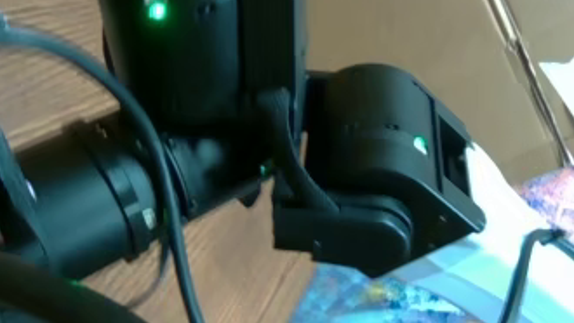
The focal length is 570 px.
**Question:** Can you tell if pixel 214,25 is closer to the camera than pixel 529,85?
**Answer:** Yep

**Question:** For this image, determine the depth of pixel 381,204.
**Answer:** 21 centimeters

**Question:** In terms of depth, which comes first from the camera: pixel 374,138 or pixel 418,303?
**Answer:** Pixel 374,138

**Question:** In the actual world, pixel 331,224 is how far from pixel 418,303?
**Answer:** 94 centimeters

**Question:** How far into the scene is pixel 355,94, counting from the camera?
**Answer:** 24 centimeters

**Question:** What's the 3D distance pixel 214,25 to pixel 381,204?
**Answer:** 9 centimeters

